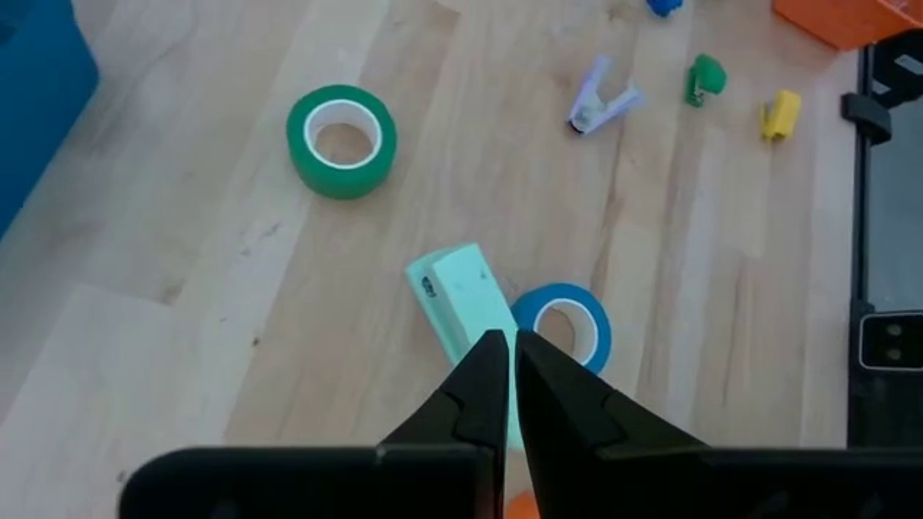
If the green tape at (338, 103) were picked up and set down at the blue tape at (566, 297), which way would it have moved across the image: left or right?
right
Does the green tape at (338, 103) have a width below 8.8 centimetres?
Yes
The blue tape at (566, 297) won't move. To reach it, does the green tape at (338, 103) go up or down in the image?
down
